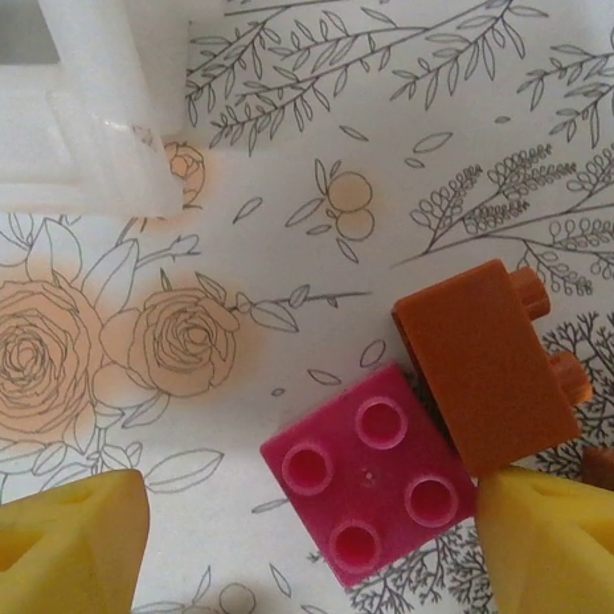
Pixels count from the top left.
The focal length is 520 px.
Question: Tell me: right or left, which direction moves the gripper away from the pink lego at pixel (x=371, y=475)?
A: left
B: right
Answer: A: left

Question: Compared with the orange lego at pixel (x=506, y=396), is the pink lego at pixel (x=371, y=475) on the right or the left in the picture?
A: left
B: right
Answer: A: left

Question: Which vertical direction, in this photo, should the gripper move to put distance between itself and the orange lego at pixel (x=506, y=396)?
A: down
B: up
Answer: A: down

